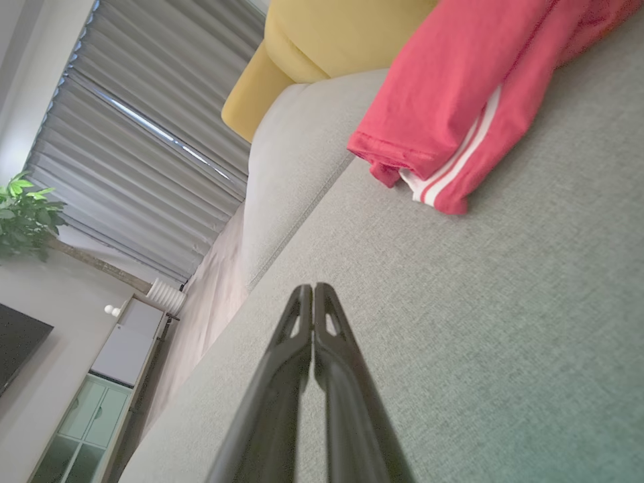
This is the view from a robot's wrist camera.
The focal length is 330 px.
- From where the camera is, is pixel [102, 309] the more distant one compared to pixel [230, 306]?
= yes
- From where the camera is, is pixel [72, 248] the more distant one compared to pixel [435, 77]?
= yes
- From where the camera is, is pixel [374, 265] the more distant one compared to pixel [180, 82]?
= no
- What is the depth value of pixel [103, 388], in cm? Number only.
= 206
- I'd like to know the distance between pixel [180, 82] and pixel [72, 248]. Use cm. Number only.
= 192
